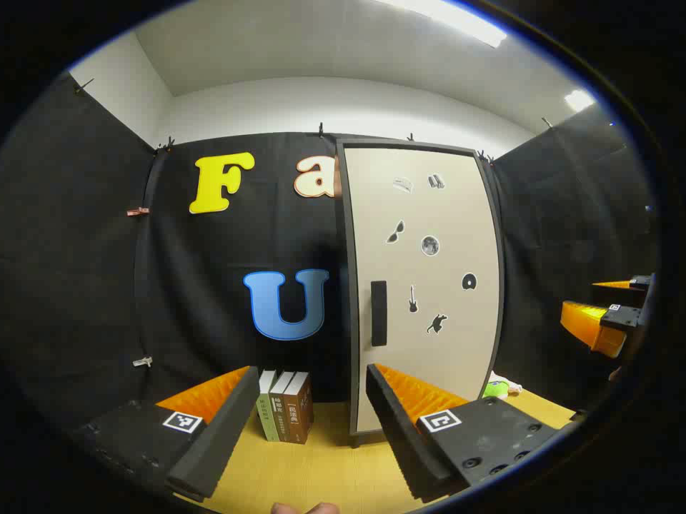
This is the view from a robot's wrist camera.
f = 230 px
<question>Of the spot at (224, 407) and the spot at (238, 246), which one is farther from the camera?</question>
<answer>the spot at (238, 246)</answer>
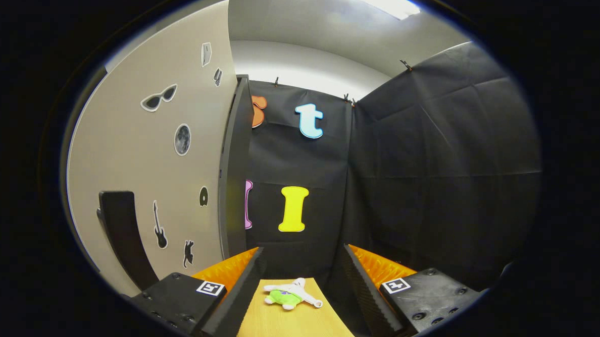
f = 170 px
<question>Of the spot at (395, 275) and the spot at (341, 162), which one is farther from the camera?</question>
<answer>the spot at (341, 162)</answer>
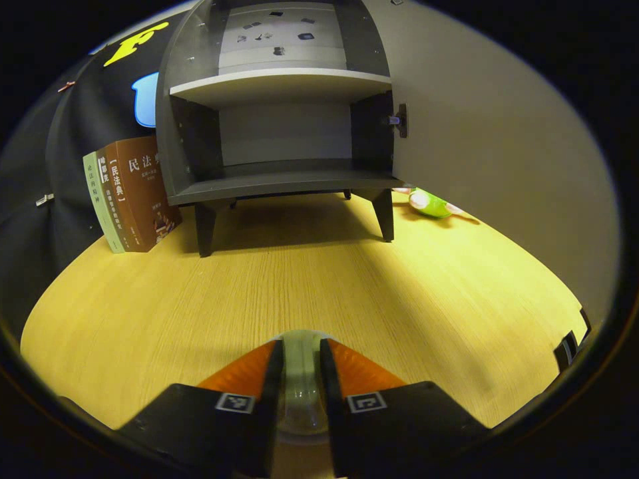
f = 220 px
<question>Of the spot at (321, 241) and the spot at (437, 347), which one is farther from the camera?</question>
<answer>the spot at (321, 241)</answer>
